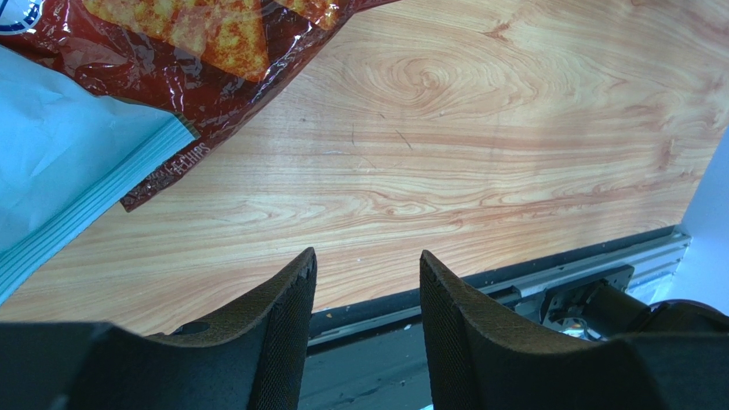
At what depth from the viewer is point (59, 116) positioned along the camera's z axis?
0.311 feet

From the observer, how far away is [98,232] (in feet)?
0.593

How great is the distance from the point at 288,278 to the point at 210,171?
11.1 cm

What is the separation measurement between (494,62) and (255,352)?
25.9 centimetres

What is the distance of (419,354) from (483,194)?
0.527ft

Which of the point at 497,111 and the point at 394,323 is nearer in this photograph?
the point at 497,111

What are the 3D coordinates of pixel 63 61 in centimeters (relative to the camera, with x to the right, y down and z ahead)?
(-9.9, -4.7, 12.4)

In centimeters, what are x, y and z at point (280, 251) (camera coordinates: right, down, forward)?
(-5.2, 2.9, 23.6)

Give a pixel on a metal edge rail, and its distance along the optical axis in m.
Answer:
(584, 262), 0.462 m

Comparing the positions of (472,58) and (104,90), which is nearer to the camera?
(104,90)

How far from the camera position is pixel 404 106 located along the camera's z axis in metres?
0.241

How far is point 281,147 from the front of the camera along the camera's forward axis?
21.1 centimetres

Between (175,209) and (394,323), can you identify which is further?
(394,323)

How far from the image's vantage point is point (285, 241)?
235 millimetres

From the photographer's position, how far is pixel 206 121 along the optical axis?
14.7 centimetres

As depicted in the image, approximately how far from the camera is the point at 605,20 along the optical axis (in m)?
0.307

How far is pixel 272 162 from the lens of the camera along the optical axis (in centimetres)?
21.1

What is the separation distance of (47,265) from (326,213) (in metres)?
0.142
